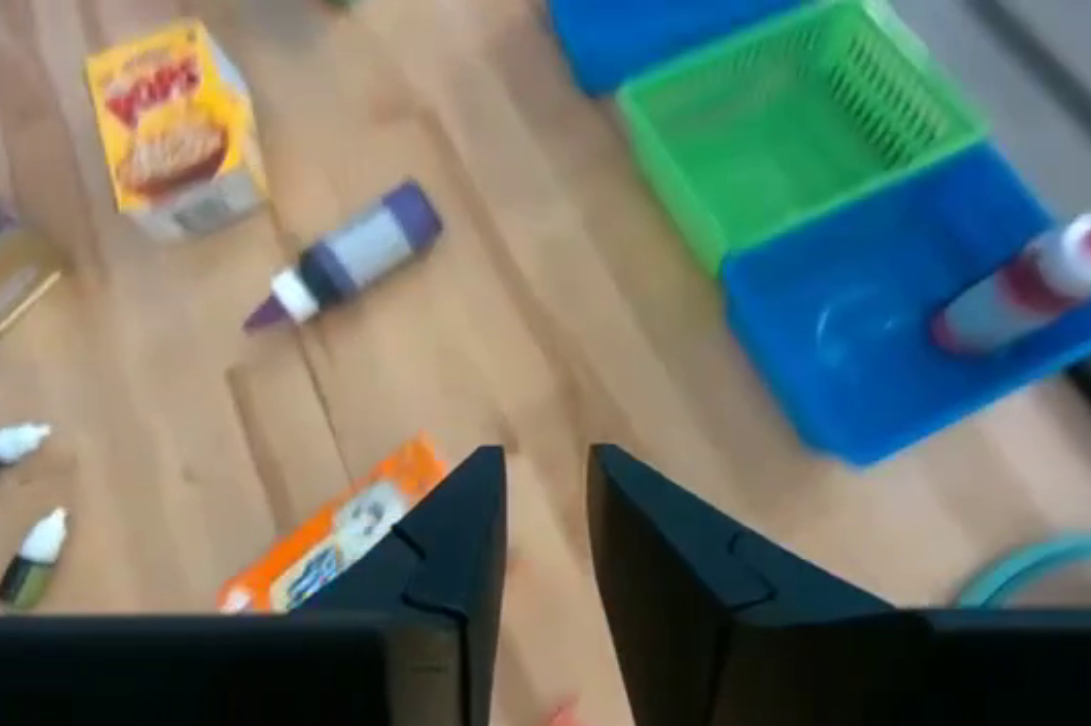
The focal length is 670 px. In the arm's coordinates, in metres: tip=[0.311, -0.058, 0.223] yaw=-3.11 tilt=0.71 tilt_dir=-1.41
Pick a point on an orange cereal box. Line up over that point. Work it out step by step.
Orange cereal box: pixel (167, 89)
Spot straight below the gripper: (571, 564)
Error right in the picture ≈ -0.221 m
Error up in the picture ≈ 0.260 m
Picture right, in the arm's axes = (cos(yaw), sin(yaw)) = (cos(-3.11), sin(-3.11)) = (-1.000, -0.032)
Picture up, in the arm's axes = (-sin(yaw), cos(yaw)) = (0.032, -1.000)
Move = error right · picture right + error up · picture up = -0.221 · (-1.000, -0.032) + 0.260 · (0.032, -1.000) = (0.229, -0.253) m
Target = tip + move = (0.311, -0.058) + (0.229, -0.253) = (0.540, -0.311) m
Distance to move = √(0.229² + (-0.253)²) = 0.341 m
Lined up before the move (within 0.02 m)? 0.341 ≥ 0.02, so no
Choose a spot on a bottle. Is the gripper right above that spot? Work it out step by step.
Bottle: pixel (1073, 264)
Spot straight below the gripper: (571, 564)
Error right in the picture ≈ 0.205 m
Error up in the picture ≈ 0.109 m
Picture right, in the arm's axes = (cos(yaw), sin(yaw)) = (cos(-3.11), sin(-3.11)) = (-1.000, -0.032)
Picture up, in the arm's axes = (-sin(yaw), cos(yaw)) = (0.032, -1.000)
Move = error right · picture right + error up · picture up = 0.205 · (-1.000, -0.032) + 0.109 · (0.032, -1.000) = (-0.202, -0.116) m
Target = tip + move = (0.311, -0.058) + (-0.202, -0.116) = (0.109, -0.174) m
Distance to move = √((-0.202)² + (-0.116)²) = 0.233 m
Lined up (within 0.02 m)? 0.233 ≥ 0.02, so no
